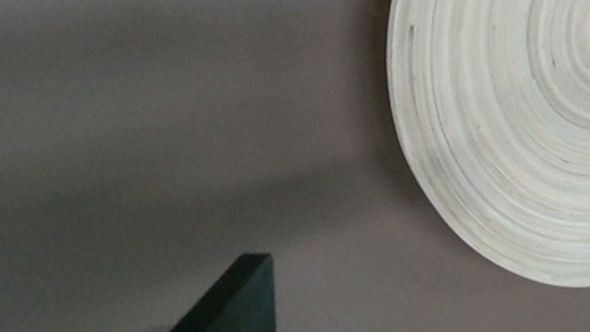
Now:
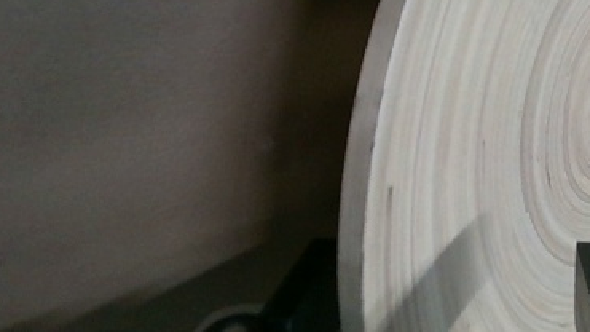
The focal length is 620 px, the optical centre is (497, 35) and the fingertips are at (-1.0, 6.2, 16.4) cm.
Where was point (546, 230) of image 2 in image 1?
[551, 95]
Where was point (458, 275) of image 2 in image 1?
[473, 102]
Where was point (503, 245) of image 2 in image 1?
[512, 94]
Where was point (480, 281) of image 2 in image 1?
[492, 111]
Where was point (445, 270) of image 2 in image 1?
[462, 97]
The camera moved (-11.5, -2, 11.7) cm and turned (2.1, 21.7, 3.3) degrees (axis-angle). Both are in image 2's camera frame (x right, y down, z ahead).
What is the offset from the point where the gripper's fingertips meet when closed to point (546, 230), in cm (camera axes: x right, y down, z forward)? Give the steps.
Same point in image 1: (551, 95)
Lens distortion: small
Without the rotation = (551, 95) rotated by (-2.1, -21.7, -3.3) degrees = (315, 125)
Disparity in x = 315 - 546 = -231 px
Pixels from centre = 315 - 497 = -182 px
Depth = (focal length * move right - pixels from centre * move ahead) / disparity = (620 * (-11.5) - (-182) * 11.7) / (-231) = (-7130 - (-2129.4)) / (-231) = -5000.6 / (-231) = 21.6 cm
Right of the camera = (x - centre x) * depth / focal length = (546 - 497) * 21.6 / 620 = 1.7 cm
Down from the camera = (y - centre y) * depth / focal length = (230 - 35) * 21.6 / 620 = 6.8 cm
From the fingertips = (right, down, depth) - fingertips = (1.7, 6.8, 21.6) - (-1.0, 6.2, 16.4) = (2.7, 0.6, 5.2) cm
Between the fingers? no
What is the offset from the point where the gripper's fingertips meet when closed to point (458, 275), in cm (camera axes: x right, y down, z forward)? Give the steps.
Same point in image 1: (473, 102)
Lens distortion: small
Without the rotation = (473, 102) rotated by (-2.1, -21.7, -3.3) degrees = (227, 141)
Disparity in x = 227 - 458 = -231 px
Pixels from centre = 227 - 497 = -270 px
Depth = (focal length * move right - pixels from centre * move ahead) / disparity = (620 * (-11.5) - (-270) * 11.7) / (-231) = (-7130 - (-3159)) / (-231) = -3971 / (-231) = 17.2 cm
Right of the camera = (x - centre x) * depth / focal length = (458 - 497) * 17.2 / 620 = -1.1 cm
Down from the camera = (y - centre y) * depth / focal length = (275 - 35) * 17.2 / 620 = 6.7 cm
From the fingertips = (right, down, depth) - fingertips = (-1.1, 6.7, 17.2) - (-1.0, 6.2, 16.4) = (-0.1, 0.5, 0.8) cm
Between the fingers? maybe
